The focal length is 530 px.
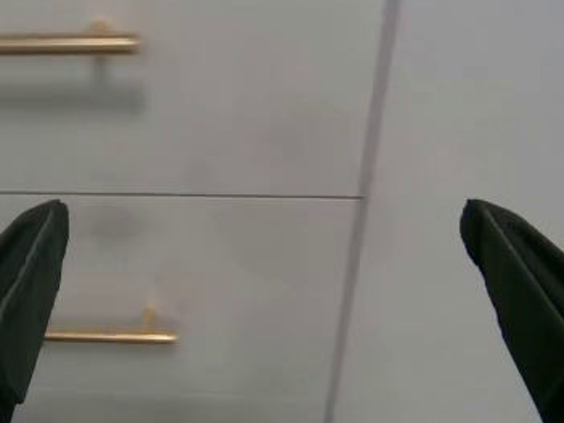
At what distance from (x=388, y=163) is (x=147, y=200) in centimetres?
16.2

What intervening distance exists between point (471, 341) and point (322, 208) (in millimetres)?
205

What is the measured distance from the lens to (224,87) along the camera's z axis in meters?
0.308

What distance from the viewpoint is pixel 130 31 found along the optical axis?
0.929 ft

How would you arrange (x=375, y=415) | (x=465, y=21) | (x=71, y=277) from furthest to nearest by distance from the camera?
(x=375, y=415)
(x=71, y=277)
(x=465, y=21)

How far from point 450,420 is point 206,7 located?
0.471 m

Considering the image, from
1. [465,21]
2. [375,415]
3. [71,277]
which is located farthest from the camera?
[375,415]

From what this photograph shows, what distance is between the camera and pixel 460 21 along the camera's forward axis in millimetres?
294

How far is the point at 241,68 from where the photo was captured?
30.2 centimetres

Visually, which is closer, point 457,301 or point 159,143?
point 159,143

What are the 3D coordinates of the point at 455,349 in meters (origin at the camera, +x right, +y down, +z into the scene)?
(0.151, 0.122, 0.476)

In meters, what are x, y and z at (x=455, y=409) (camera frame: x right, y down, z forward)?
(0.171, 0.197, 0.537)

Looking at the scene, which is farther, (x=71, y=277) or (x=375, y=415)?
(x=375, y=415)

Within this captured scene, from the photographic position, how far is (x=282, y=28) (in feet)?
0.948

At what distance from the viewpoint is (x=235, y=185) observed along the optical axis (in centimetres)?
35.3

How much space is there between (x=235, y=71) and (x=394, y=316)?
0.248 m

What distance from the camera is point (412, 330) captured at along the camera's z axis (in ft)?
1.498

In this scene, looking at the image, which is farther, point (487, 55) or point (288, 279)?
point (288, 279)

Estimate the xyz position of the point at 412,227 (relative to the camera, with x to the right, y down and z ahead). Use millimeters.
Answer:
(91, 12, 385)

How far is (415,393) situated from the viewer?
20.36 inches

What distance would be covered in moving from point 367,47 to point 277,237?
147 mm

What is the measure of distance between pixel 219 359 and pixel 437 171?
0.251 meters

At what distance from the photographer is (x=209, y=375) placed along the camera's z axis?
483 millimetres
